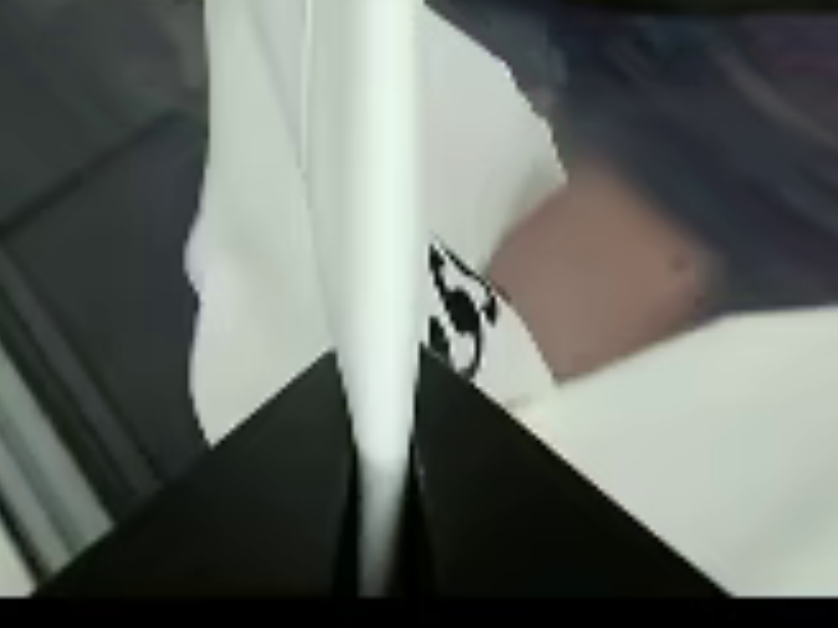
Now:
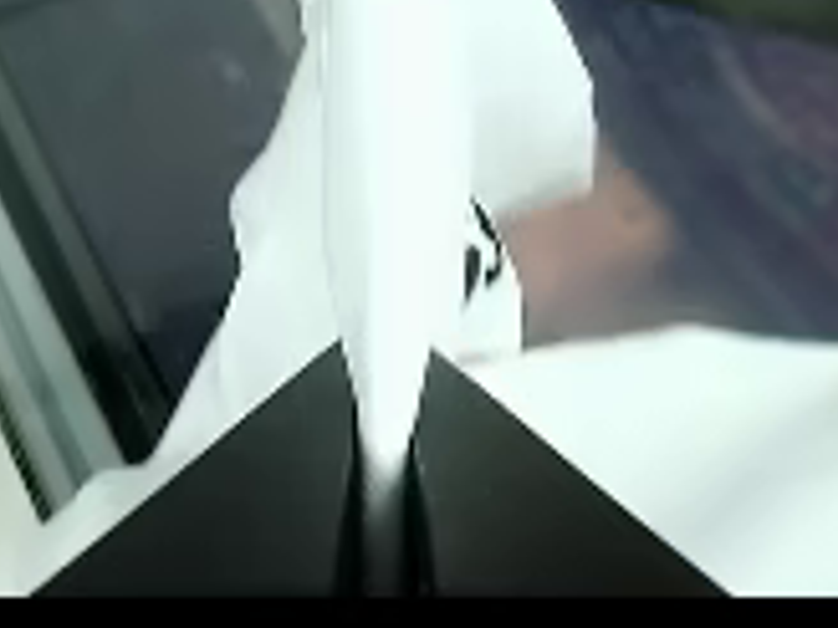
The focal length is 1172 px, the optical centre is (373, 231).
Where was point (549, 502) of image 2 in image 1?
on the gripper
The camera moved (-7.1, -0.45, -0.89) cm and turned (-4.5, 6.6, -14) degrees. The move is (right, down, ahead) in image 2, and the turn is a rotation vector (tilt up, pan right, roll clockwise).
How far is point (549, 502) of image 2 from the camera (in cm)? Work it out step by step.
Match in image 1: it moves with the camera, so can't triangulate
Depth by eye ≈ 12.6 cm
